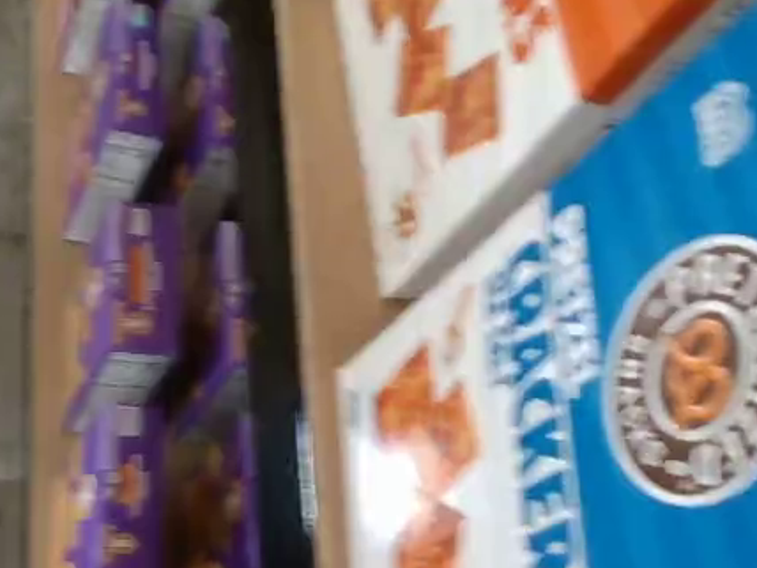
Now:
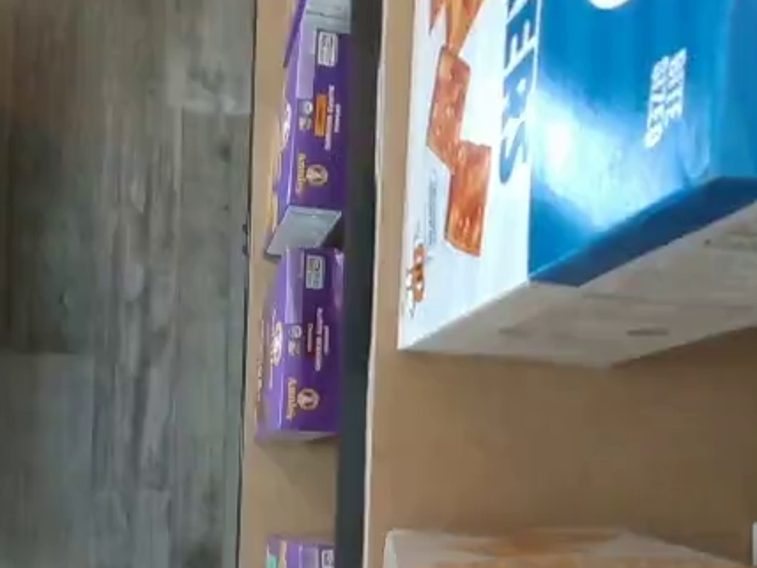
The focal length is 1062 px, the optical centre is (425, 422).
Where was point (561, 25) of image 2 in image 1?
[611, 509]
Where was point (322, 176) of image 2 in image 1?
[132, 544]
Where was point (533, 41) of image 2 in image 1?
[568, 512]
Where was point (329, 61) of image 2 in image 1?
[131, 433]
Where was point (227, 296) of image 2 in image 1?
out of view
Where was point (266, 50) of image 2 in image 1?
[42, 418]
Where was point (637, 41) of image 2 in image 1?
[736, 545]
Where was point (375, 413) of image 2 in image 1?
out of view
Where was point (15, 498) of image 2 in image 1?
out of view
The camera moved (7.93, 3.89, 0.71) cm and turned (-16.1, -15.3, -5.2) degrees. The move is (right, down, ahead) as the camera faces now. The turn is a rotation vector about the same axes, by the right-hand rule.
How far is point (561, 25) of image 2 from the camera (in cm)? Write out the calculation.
Same point in image 1: (611, 509)
Lens distortion: small
With the camera's turn undone = (611, 509) rotated by (16.1, 15.3, 5.2) degrees = (937, 233)
Disparity in x = 937 − 561 = 376 px
Pixels from centre = 937 − 425 = 512 px
Depth = (focal length × move right − pixels from centre × move ahead) / disparity = (1062 × 7.93 − 512 × 0.71) / 376 = (8421.66 − 363.52) / 376 = 8058.14 / 376 = 21.4 cm
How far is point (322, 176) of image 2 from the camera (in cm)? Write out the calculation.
Same point in image 1: (132, 544)
Lens distortion: small
With the camera's turn undone = (132, 544) rotated by (16.1, 15.3, 5.2) degrees = (427, 229)
Disparity in x = 427 − 322 = 105 px
Pixels from centre = 427 − 425 = 2 px
Depth = (focal length × move right − pixels from centre × move ahead) / disparity = (1062 × 7.93 − 2 × 0.71) / 105 = (8421.66 − 1.42) / 105 = 8420.24 / 105 = 80.2 cm
